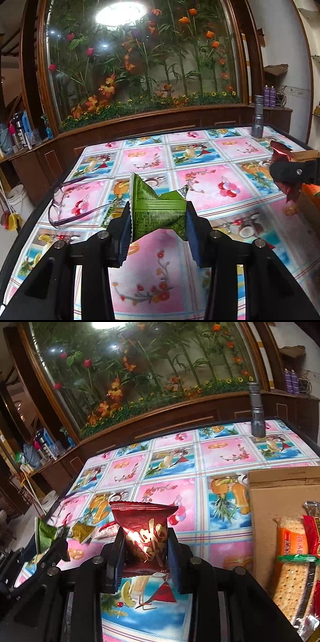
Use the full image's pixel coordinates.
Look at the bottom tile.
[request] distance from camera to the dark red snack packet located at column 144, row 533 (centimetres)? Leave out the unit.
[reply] 10.2
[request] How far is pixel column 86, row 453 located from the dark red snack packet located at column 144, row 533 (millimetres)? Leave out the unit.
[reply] 1453
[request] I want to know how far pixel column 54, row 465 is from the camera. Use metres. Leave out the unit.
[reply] 1.252
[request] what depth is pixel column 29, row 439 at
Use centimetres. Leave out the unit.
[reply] 141.5
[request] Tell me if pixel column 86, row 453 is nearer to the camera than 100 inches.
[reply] yes
